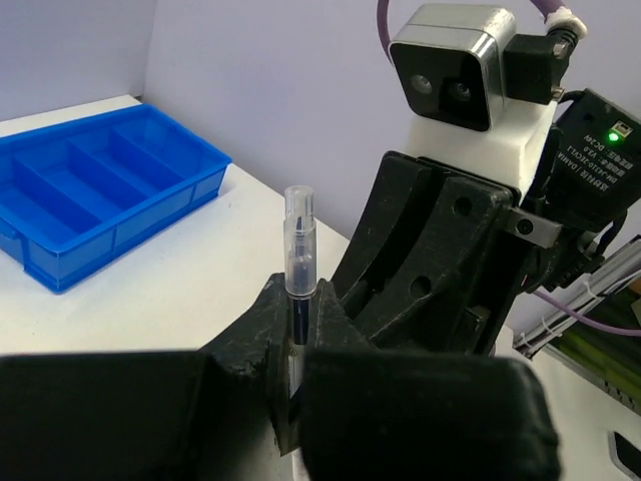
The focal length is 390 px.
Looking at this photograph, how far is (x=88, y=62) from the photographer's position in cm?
72.9

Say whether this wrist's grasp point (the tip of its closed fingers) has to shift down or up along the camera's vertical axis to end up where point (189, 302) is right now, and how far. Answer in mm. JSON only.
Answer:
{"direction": "down", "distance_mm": 65}

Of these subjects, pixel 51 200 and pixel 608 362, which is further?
pixel 608 362

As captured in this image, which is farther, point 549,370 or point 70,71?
point 549,370

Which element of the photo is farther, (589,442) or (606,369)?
(606,369)

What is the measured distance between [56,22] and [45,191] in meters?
0.315

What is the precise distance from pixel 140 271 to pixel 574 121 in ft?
1.743

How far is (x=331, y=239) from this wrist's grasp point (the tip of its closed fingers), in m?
0.649

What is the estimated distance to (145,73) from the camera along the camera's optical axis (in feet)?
2.860

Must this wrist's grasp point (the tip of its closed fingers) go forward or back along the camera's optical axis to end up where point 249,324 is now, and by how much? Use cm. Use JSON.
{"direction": "back", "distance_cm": 5.3}

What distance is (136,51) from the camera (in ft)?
2.665

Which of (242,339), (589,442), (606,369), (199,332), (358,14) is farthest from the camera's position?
(606,369)

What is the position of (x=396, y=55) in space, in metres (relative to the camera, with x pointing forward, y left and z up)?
(0.152, -0.029, 0.073)

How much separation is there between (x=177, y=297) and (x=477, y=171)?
0.479 metres

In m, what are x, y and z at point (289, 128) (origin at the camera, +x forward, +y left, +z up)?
(0.798, 0.062, 0.234)

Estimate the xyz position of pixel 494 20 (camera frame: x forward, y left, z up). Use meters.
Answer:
(0.134, -0.060, 0.077)

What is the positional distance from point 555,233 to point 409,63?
8.4 centimetres

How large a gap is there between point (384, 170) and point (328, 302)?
7.7cm

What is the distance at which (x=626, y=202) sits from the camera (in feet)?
0.620

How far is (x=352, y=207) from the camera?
0.825 metres

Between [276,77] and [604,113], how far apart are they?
26.39 inches

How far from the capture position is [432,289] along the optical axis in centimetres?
14.5

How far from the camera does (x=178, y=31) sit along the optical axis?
793 mm

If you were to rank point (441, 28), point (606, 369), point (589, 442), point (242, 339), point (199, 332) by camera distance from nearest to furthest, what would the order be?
point (242, 339), point (441, 28), point (199, 332), point (589, 442), point (606, 369)

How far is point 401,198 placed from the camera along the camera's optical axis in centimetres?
16.1

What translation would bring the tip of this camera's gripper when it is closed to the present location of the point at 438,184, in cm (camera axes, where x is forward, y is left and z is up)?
(1.2, -5.5, 4.1)

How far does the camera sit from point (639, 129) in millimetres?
172
